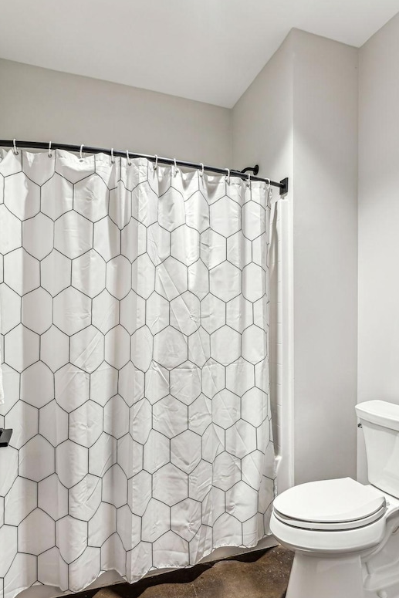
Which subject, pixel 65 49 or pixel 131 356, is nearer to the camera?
pixel 131 356

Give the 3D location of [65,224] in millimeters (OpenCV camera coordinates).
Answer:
(-527, -292, 1660)

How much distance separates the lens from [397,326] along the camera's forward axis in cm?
183

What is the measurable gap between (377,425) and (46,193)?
165 centimetres

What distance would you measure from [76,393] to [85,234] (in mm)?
642

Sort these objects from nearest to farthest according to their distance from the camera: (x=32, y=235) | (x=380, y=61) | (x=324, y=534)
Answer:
(x=324, y=534) → (x=32, y=235) → (x=380, y=61)

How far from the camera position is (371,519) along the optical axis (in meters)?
1.38

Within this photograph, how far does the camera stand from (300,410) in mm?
1929

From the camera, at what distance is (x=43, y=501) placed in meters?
1.59

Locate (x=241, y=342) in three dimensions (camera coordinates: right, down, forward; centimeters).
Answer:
(20, 21, 192)

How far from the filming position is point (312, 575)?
1.38 metres

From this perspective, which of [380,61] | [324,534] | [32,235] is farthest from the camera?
[380,61]

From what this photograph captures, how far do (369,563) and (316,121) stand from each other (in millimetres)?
1982

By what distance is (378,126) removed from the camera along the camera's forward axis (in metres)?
2.01

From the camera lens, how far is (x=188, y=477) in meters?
1.77

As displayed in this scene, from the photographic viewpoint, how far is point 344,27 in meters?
2.03

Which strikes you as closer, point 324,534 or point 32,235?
point 324,534

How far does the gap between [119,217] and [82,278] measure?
298mm

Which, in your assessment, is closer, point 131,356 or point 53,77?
point 131,356

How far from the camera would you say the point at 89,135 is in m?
2.34

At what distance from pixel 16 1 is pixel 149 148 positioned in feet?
2.82

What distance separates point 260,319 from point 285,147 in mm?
863

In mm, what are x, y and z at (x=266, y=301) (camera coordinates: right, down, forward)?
(325, 14, 1964)
